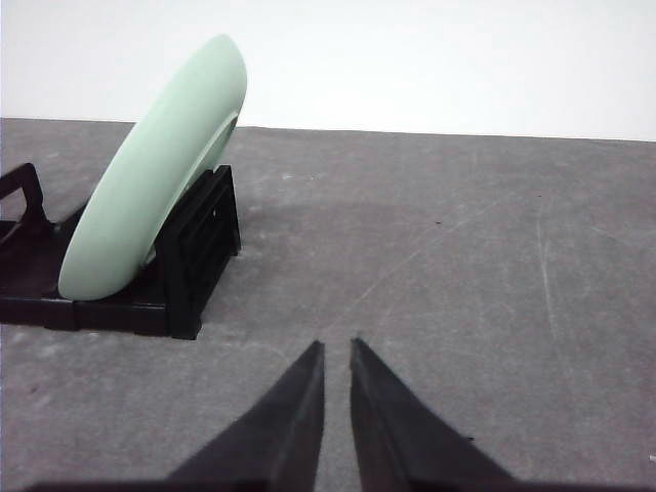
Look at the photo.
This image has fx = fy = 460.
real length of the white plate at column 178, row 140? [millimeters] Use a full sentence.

Along its longest axis, the white plate at column 178, row 140 measures 175 millimeters.

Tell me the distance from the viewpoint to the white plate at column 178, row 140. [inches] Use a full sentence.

The z-distance from the camera to the white plate at column 178, row 140 is 9.4 inches.

